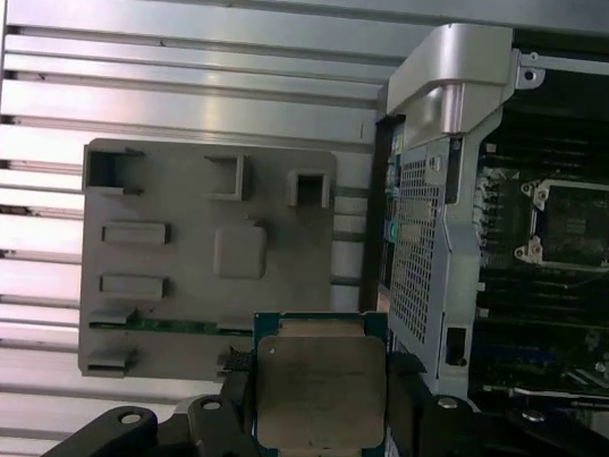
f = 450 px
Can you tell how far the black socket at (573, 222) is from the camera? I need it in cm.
Its depth is about 38.4 cm.
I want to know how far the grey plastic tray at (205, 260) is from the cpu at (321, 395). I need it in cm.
Somewhere around 25.9 cm.
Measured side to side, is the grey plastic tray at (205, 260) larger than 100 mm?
Yes.
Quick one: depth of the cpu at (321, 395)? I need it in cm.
Around 14.8 cm.
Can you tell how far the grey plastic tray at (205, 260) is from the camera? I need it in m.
0.392 m from the camera.
